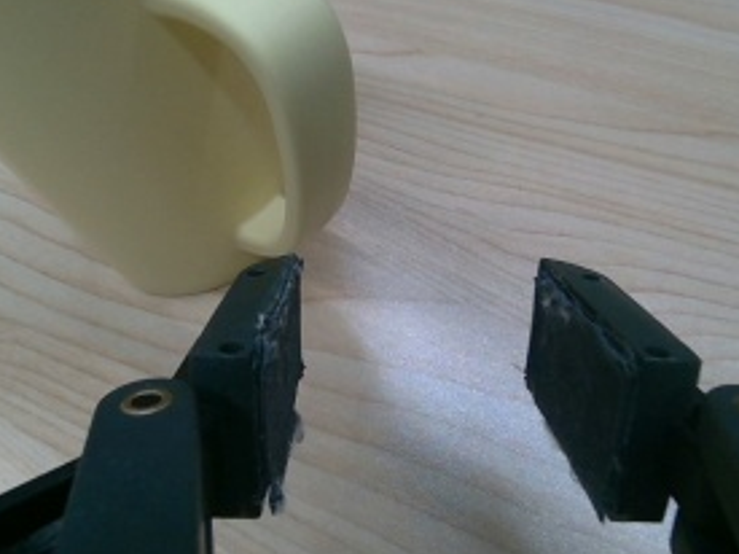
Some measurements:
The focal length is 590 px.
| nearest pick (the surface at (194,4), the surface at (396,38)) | The surface at (194,4) |
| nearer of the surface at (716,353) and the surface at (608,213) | The surface at (716,353) |
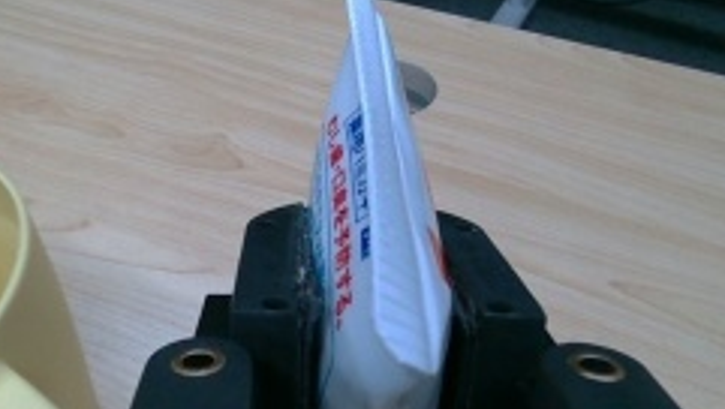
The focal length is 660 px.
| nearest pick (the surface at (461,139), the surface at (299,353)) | The surface at (299,353) |
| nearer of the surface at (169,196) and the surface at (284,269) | The surface at (284,269) |
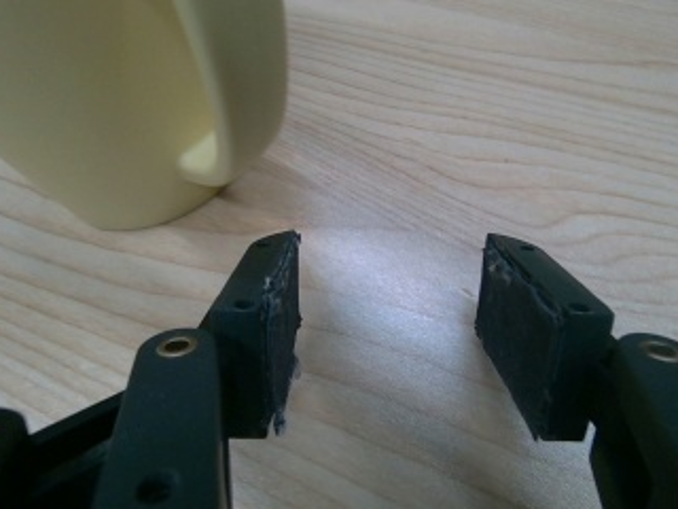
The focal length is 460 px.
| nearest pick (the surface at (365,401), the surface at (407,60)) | The surface at (365,401) |
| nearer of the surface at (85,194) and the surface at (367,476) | The surface at (367,476) |
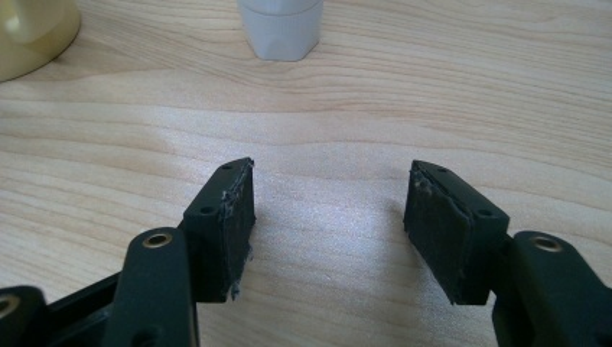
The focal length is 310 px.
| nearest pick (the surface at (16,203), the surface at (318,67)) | The surface at (16,203) |
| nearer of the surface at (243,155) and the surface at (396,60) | The surface at (243,155) |
